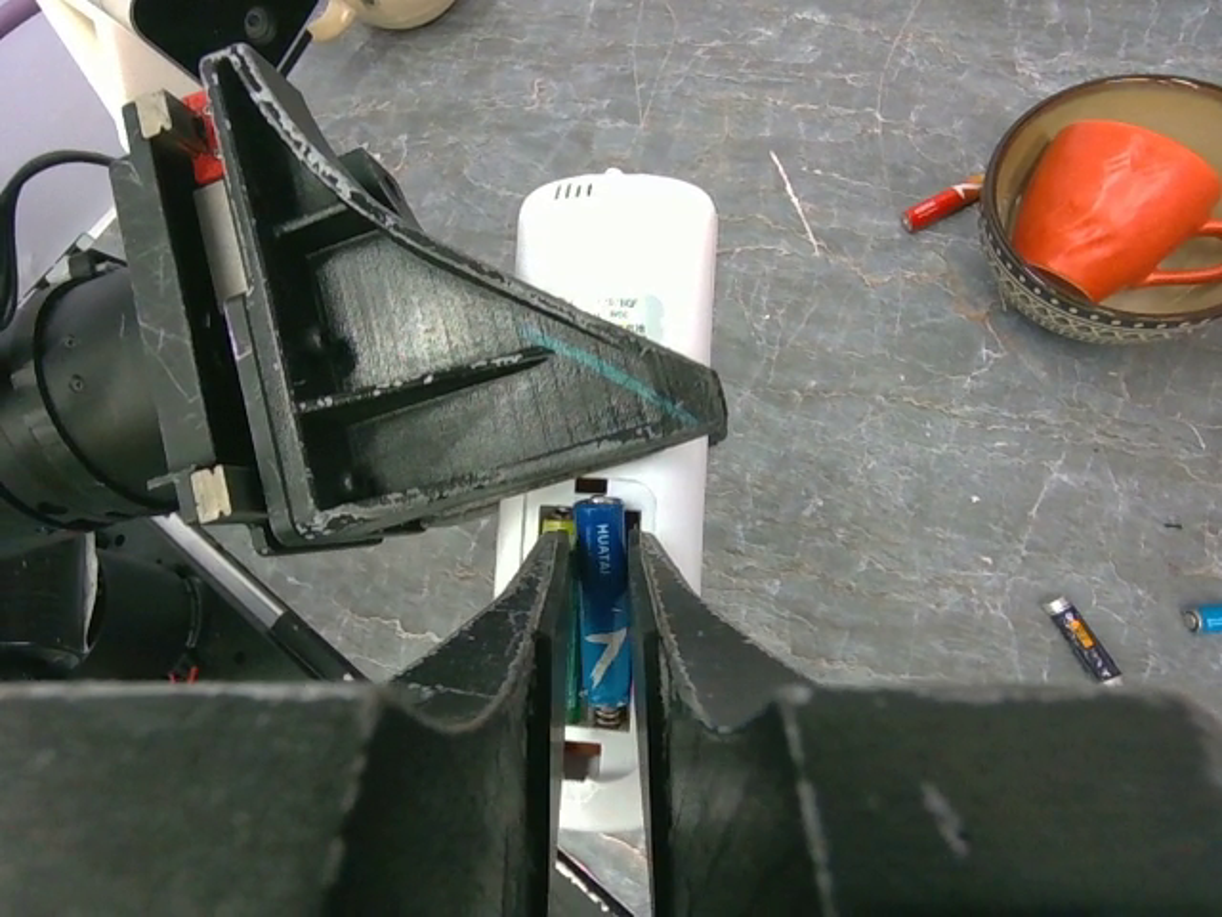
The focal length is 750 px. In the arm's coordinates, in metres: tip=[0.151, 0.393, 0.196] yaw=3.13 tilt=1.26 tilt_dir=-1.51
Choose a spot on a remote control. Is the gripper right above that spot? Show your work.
Remote control: pixel (621, 266)
Going straight down, the gripper lands at: (596, 551)
Error right in the picture: about 0.008 m
Error up in the picture: about 0.056 m
Picture right, in the arm's axes = (cos(yaw), sin(yaw)) = (cos(3.13), sin(3.13)) = (-1.000, 0.012)
Picture up, in the arm's axes = (-sin(yaw), cos(yaw)) = (-0.012, -1.000)
Move = error right * picture right + error up * picture up = 0.008 * (-1.000, 0.012) + 0.056 * (-0.012, -1.000) = (-0.009, -0.056) m
Target = tip + move = (0.151, 0.393) + (-0.009, -0.056) = (0.142, 0.337) m
Distance to move = sqrt((-0.009)^2 + (-0.056)^2) = 0.057 m
Lined up (within 0.02 m)? 0.057 >= 0.02, so no
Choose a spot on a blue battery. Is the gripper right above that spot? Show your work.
Blue battery: pixel (604, 600)
Going straight down, the gripper lands at: (596, 551)
Error right in the picture: about 0.001 m
Error up in the picture: about -0.010 m
Picture right, in the arm's axes = (cos(yaw), sin(yaw)) = (cos(3.13), sin(3.13)) = (-1.000, 0.012)
Picture up, in the arm's axes = (-sin(yaw), cos(yaw)) = (-0.012, -1.000)
Move = error right * picture right + error up * picture up = 0.001 * (-1.000, 0.012) + (-0.010) * (-0.012, -1.000) = (-0.001, 0.010) m
Target = tip + move = (0.151, 0.393) + (-0.001, 0.010) = (0.150, 0.403) m
Distance to move = sqrt((-0.001)^2 + 0.010^2) = 0.010 m
Lined up (within 0.02 m)? 0.010 < 0.02, so yes
